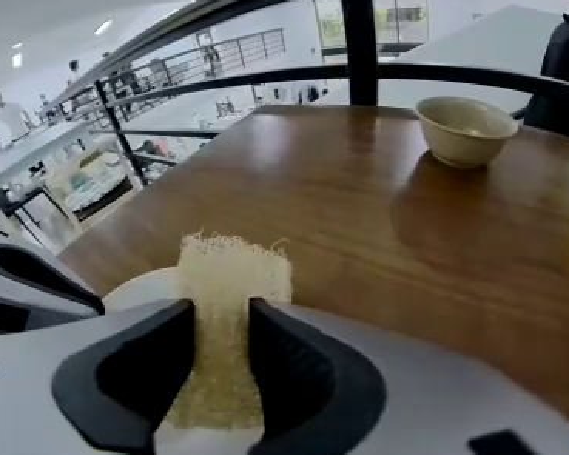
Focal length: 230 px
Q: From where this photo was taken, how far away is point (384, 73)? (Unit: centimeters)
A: 40.5
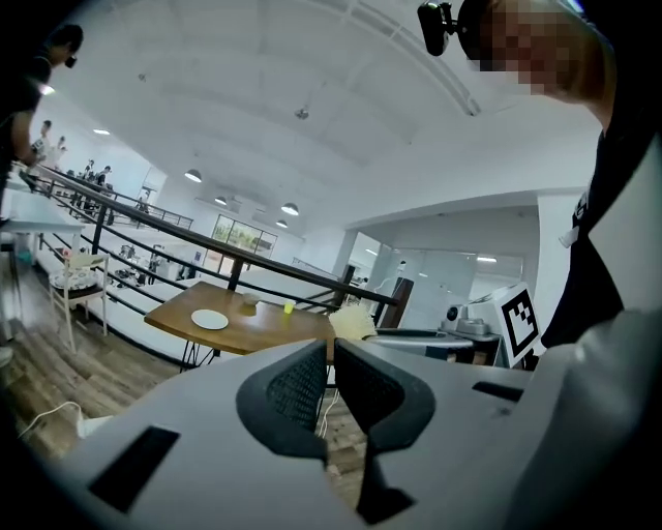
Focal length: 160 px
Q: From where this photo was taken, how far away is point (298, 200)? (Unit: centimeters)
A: 577.1
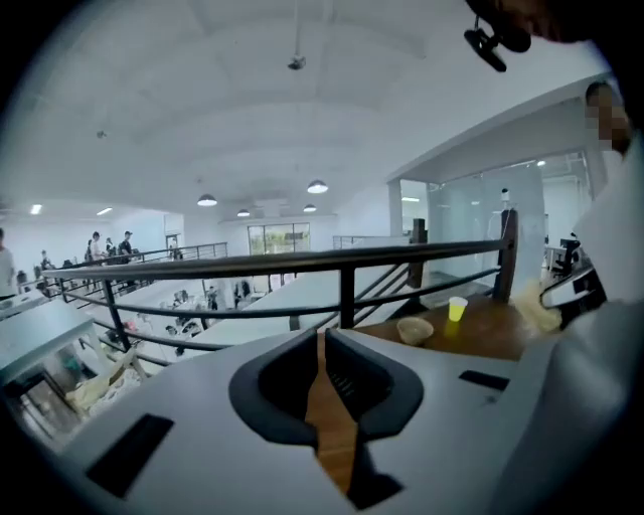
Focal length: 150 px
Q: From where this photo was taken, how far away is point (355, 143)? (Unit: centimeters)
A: 357.4
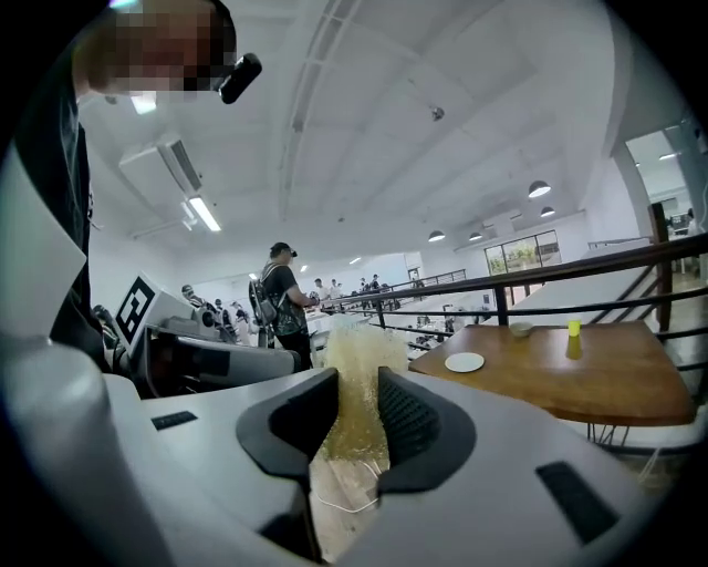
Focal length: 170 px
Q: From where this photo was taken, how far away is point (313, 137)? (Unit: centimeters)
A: 226.4
